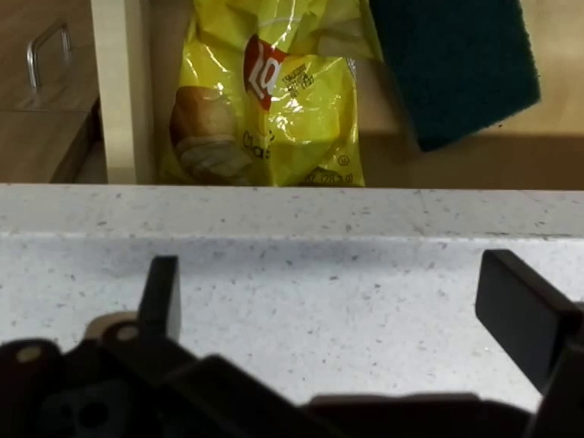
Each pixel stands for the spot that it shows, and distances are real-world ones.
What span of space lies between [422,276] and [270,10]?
0.14 metres

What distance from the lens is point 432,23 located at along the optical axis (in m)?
0.29

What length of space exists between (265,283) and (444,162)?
0.633 ft

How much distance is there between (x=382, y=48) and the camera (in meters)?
0.30

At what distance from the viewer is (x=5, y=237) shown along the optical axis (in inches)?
7.19

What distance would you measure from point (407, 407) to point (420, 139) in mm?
251

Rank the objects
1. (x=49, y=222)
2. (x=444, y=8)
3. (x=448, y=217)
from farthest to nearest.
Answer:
(x=444, y=8) > (x=448, y=217) > (x=49, y=222)

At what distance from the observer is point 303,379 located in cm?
23.2

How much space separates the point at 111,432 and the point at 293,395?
139 millimetres

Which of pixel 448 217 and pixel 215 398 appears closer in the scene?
pixel 215 398

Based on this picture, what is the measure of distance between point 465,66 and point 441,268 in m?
0.14

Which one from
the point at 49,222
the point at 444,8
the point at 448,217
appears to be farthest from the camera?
the point at 444,8

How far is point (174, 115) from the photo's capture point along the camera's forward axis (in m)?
0.30

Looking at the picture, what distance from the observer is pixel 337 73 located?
0.31 metres

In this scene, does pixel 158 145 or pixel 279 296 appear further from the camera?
pixel 158 145

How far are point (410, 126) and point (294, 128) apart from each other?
74 mm

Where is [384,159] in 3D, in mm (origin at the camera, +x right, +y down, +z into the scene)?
(56, -37, 352)

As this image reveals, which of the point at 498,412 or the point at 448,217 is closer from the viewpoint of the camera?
the point at 498,412

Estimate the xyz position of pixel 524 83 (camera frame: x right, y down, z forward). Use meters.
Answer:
(0.125, -0.074, 0.319)

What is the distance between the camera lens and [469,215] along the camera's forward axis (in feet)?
0.71

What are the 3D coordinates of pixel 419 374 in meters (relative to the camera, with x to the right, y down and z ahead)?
(0.051, 0.064, 0.237)

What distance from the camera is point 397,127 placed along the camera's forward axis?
343 millimetres

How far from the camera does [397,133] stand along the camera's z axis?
34.5cm
